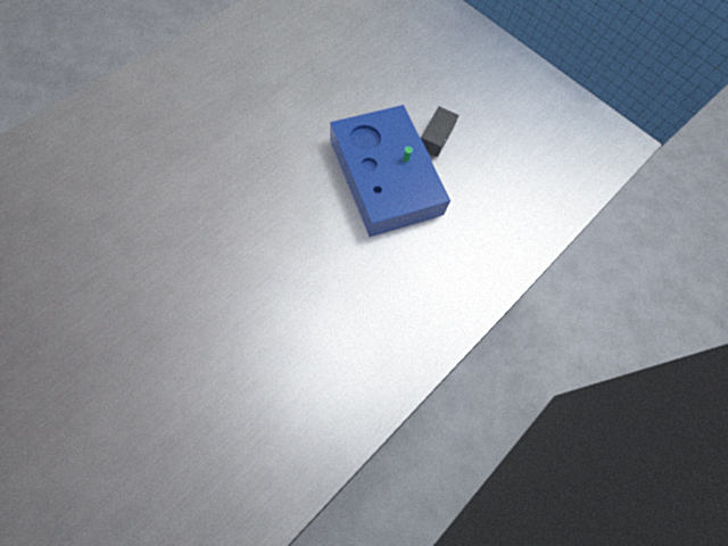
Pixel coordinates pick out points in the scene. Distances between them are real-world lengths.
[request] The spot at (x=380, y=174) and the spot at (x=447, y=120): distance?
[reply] approximately 13 centimeters
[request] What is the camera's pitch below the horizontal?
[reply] approximately 67°
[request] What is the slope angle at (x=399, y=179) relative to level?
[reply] approximately 0°
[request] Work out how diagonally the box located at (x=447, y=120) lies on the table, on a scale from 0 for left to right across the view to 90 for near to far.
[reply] approximately 63°
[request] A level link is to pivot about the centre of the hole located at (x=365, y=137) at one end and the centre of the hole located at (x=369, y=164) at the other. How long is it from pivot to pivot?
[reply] approximately 4 centimeters
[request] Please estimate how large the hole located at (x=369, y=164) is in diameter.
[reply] approximately 2 centimeters
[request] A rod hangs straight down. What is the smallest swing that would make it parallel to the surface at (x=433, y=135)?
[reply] approximately 89°
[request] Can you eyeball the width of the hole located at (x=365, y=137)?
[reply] approximately 4 centimeters
